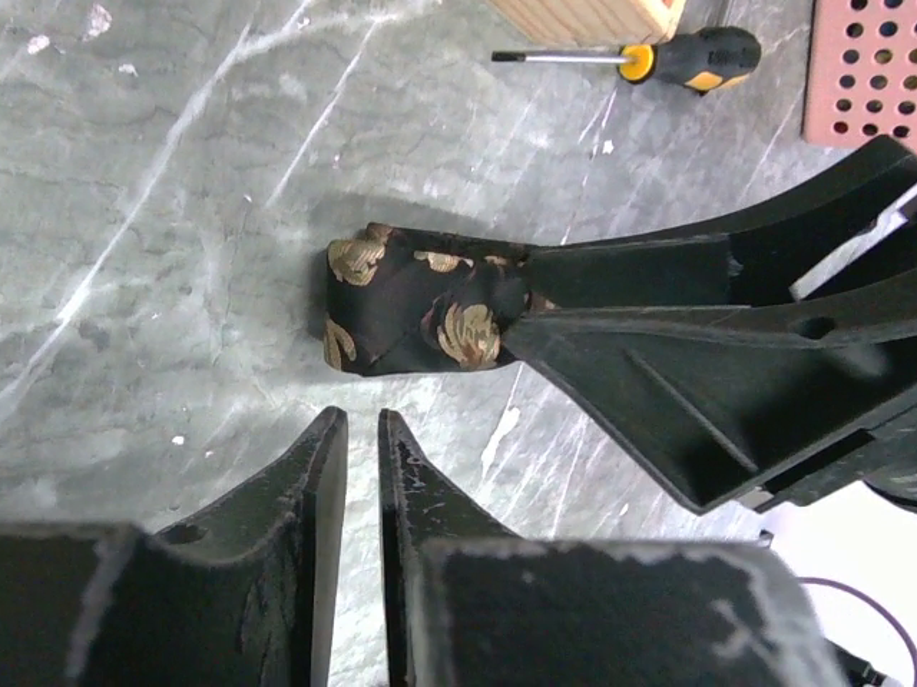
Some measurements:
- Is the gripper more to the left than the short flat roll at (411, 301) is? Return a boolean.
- true
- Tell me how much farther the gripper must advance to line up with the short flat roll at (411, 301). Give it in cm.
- about 3.6 centimeters
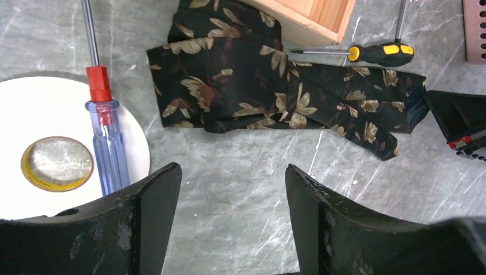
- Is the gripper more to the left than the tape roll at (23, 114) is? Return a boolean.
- false
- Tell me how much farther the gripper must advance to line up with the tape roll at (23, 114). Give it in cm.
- about 2.9 centimeters
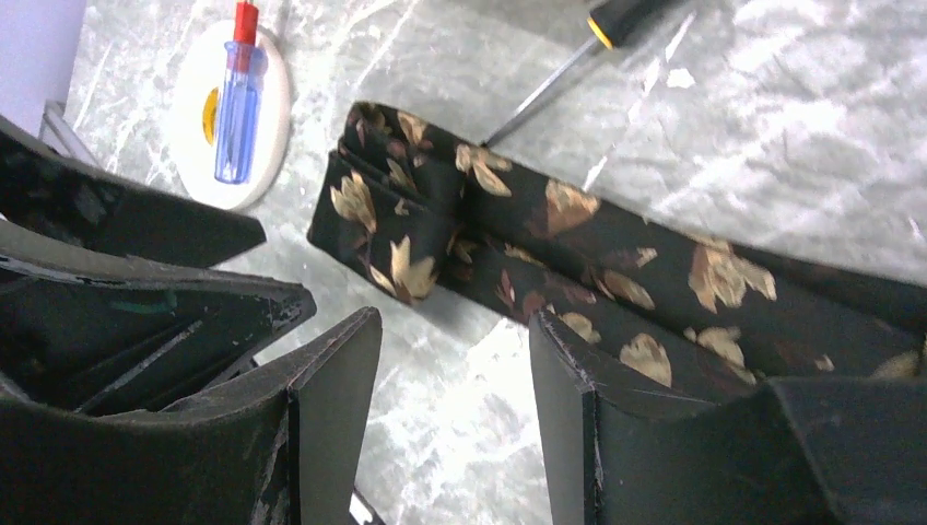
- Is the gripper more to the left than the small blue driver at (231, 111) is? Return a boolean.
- false
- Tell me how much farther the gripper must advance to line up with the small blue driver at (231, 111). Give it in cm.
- about 16.1 centimeters
